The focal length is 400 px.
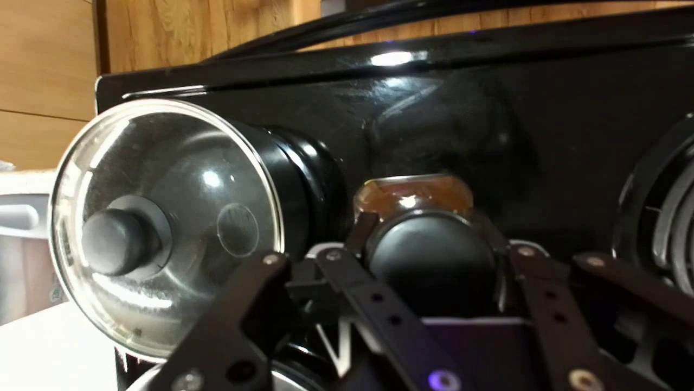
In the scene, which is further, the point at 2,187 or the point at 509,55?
the point at 2,187

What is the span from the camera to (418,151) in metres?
0.349

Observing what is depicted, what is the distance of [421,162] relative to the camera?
13.77 inches

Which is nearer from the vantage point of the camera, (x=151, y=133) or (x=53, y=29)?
(x=151, y=133)

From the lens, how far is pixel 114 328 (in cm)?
31.0

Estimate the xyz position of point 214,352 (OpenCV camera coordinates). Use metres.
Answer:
(-0.029, 0.033, 0.085)

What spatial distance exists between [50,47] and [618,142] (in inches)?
58.38

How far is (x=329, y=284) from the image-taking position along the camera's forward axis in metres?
0.110

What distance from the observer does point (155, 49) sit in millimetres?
1442

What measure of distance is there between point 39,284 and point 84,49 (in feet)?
3.776

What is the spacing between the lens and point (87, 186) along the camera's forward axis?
0.317 metres

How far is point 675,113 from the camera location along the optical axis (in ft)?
0.990

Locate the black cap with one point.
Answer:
[431, 257]

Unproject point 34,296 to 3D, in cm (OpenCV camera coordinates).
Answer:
(-37.0, 11.7, 46.7)

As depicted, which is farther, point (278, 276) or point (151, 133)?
point (151, 133)

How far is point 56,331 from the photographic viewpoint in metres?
0.467

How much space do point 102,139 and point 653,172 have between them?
16.63 inches

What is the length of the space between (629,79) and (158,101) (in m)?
0.355
